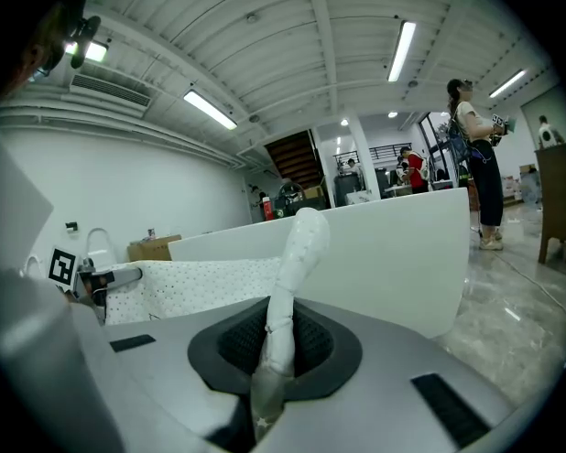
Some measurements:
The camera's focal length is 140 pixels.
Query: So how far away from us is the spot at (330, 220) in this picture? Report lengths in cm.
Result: 37.9
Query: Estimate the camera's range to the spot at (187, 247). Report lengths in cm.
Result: 60.4
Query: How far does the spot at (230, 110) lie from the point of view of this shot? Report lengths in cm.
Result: 211.6
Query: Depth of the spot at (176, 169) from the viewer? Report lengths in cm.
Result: 234.7
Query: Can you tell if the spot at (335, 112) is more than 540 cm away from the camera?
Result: No.
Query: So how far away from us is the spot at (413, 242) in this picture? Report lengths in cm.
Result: 30.6
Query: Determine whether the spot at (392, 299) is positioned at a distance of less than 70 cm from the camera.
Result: Yes.
